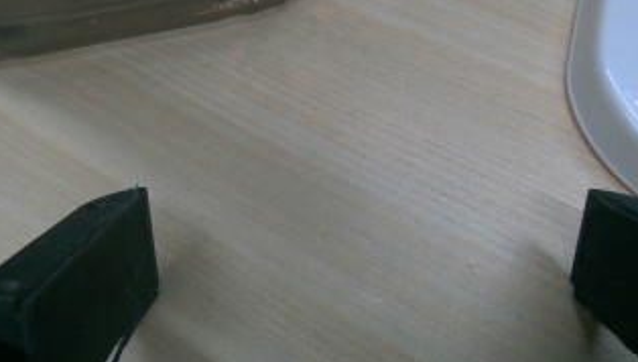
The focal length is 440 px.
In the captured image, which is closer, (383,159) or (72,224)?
(72,224)

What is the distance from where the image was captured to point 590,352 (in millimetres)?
91

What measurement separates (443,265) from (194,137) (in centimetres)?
7.0

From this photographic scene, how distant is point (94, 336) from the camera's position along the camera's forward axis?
2.58 inches

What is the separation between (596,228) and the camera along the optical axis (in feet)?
0.264

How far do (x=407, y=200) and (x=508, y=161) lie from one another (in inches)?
1.13

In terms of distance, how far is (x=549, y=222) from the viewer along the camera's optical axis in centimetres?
10.3

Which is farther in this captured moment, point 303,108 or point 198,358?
point 303,108

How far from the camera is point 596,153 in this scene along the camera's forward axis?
0.367ft

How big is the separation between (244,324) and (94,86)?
0.259 ft

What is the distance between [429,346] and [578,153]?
63 mm

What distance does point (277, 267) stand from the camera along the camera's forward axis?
10.0 cm

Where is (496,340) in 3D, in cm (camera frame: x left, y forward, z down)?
(-3.7, 9.2, 3.3)

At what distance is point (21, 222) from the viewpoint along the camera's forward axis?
105 millimetres

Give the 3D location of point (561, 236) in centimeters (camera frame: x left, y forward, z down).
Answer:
(-5.7, 10.2, 1.3)

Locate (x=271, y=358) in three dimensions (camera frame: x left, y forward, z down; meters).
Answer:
(0.010, 0.091, 0.037)

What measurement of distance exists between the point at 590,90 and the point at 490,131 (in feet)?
0.086

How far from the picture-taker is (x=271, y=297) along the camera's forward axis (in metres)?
0.097

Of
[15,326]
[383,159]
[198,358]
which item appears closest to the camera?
[15,326]

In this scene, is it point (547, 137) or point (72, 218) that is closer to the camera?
point (72, 218)

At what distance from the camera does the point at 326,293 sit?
97 mm

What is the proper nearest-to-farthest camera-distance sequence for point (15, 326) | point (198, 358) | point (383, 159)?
point (15, 326) < point (198, 358) < point (383, 159)
